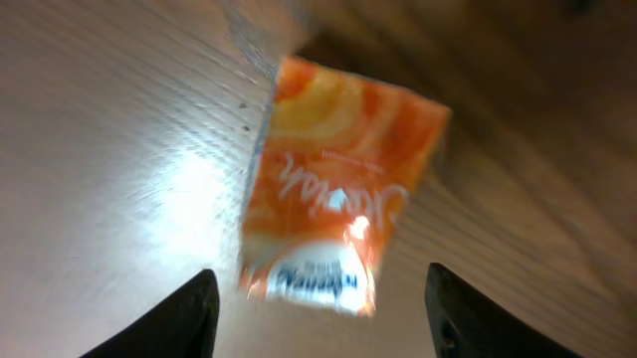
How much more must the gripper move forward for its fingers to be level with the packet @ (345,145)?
0.018 m.
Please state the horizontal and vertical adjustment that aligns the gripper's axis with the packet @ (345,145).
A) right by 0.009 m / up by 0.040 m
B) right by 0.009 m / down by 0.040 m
A
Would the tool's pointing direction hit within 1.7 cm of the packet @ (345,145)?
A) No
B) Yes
A
